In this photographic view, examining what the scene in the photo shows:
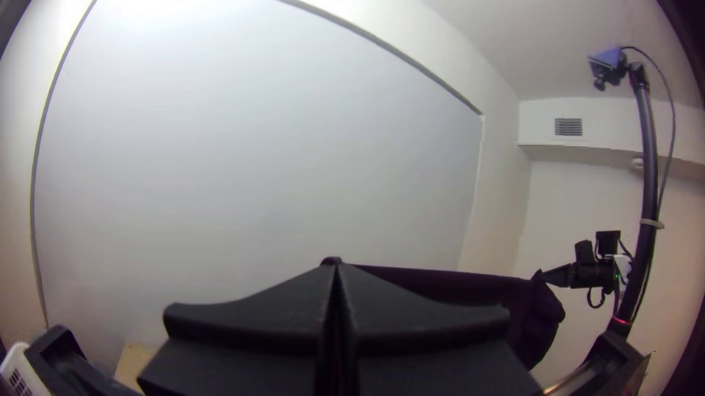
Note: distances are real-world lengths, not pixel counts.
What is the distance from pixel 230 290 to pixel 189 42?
0.770m

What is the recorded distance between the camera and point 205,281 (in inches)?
26.09

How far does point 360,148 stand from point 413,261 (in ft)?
1.725

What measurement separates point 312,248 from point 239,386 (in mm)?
791

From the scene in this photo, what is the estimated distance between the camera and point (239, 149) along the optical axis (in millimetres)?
673

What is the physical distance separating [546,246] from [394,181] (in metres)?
1.446

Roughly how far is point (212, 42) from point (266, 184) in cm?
47.7

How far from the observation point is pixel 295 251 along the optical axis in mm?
785

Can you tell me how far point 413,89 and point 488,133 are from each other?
1.943ft

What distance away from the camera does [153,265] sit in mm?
585

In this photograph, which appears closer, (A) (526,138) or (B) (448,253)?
(B) (448,253)

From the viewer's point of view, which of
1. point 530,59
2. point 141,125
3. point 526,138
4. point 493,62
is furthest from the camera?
point 526,138

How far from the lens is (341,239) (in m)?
0.853

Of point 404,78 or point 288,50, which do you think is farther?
point 404,78

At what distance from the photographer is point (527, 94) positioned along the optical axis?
1.246 metres

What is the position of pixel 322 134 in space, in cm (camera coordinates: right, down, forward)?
(-3.7, -21.5, 77.8)

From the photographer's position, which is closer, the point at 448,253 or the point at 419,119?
the point at 419,119

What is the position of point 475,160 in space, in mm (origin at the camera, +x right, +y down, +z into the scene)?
(729, -221, 1156)

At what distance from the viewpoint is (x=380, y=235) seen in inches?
36.29

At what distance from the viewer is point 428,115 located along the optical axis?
0.968 metres

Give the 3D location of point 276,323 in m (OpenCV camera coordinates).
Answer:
(-0.011, 0.022, 0.041)

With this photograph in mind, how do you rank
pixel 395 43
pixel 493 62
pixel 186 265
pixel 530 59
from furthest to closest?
pixel 493 62 > pixel 530 59 > pixel 395 43 > pixel 186 265

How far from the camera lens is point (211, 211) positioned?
65.8cm
